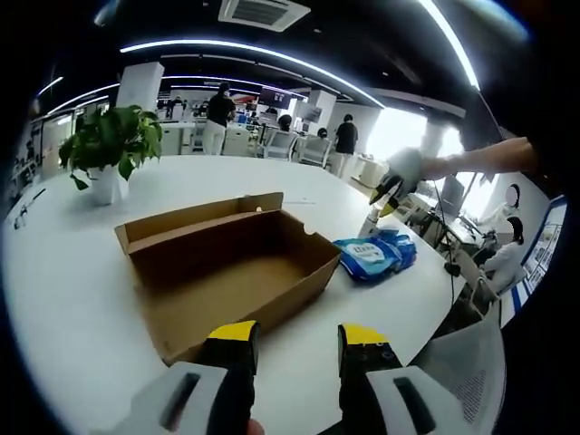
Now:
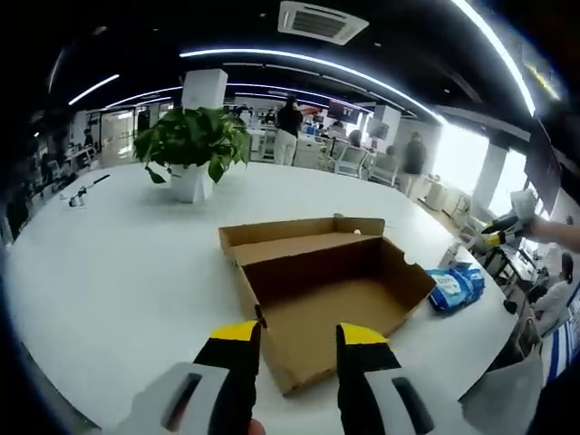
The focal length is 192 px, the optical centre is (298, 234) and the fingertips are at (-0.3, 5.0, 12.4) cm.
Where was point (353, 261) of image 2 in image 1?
[251, 238]
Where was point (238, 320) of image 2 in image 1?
[138, 312]
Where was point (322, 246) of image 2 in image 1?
[209, 226]
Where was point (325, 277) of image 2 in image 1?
[222, 258]
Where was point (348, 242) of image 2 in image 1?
[239, 218]
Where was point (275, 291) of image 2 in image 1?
[169, 278]
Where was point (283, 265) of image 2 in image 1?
[168, 250]
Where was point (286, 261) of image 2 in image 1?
[171, 245]
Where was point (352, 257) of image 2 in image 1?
[248, 235]
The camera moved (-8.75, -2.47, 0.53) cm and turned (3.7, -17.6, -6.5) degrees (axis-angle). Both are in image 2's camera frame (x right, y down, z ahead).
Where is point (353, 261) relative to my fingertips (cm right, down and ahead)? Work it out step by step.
In image 1: (251, 238)
Lens distortion: too large to triangulate
Depth by eye ≈ 35.8 cm
Right of the camera ≈ 10.7 cm
Down from the camera ≈ 5.2 cm
Offset = (right, down, depth) - fingertips = (10.7, 5.2, 35.8) - (-0.3, 5.0, 12.4) = (11.0, 0.2, 23.4) cm
Would the fingertips close on that exact spot? no
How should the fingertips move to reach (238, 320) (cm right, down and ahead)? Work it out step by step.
In image 1: (138, 312)
Lens distortion: too large to triangulate
Depth by eye ≈ 25.3 cm
Right of the camera ≈ -8.8 cm
Down from the camera ≈ 12.6 cm
Offset = (right, down, depth) - fingertips = (-8.8, 12.6, 25.3) - (-0.3, 5.0, 12.4) = (-8.5, 7.6, 12.9) cm
Would the fingertips close on that exact spot? no
